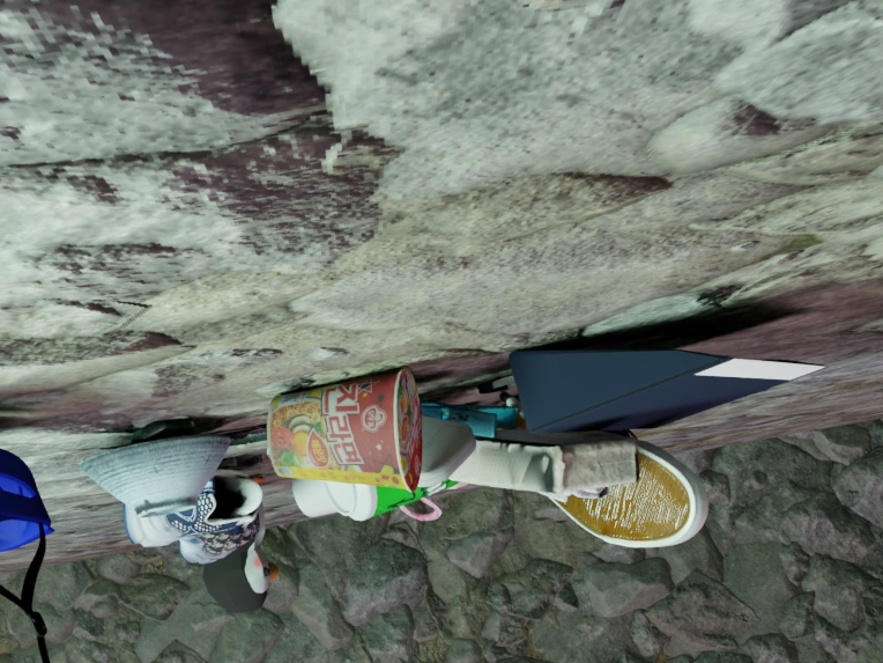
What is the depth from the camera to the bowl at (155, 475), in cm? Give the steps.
Opposite edges: (81, 467), (229, 444)
Actual span across the view ≈ 13.5 cm
Span in the image = √((229 - 81)² + (467 - 444)²) = 150 px
Focal length ≈ 1060 px
Depth = focal length · actual span / span in the image = 1060 · 13.5 / 150 = 95.4 cm
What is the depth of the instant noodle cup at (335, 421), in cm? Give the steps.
Opposite edges: (266, 429), (422, 429)
Actual span across the view ≈ 12.6 cm
Span in the image = 422 - 266 = 156 px
Depth = focal length · actual span / span in the image = 1060 · 12.6 / 156 = 85.6 cm
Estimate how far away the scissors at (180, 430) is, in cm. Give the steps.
Opposite edges: (130, 433), (266, 432)
Actual span across the view ≈ 12.6 cm
Span in the image = √((266 - 130)² + (433 - 432)²) = 136 px
Depth = focal length · actual span / span in the image = 1060 · 12.6 / 136 = 98.2 cm
